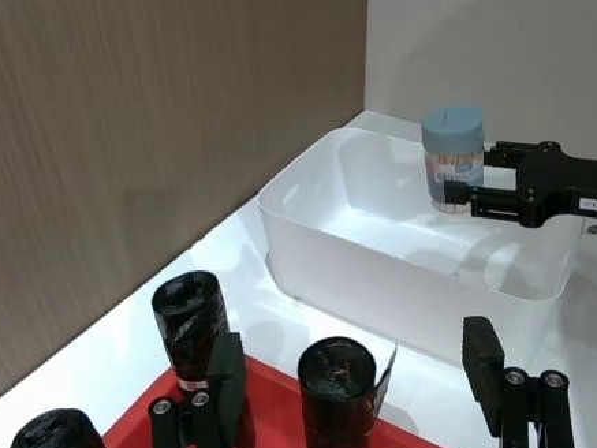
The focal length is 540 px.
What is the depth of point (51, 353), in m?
0.522
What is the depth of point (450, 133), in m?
0.414
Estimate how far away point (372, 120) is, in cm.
93.9
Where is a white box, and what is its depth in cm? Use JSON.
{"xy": [364, 249], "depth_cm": 47.6}
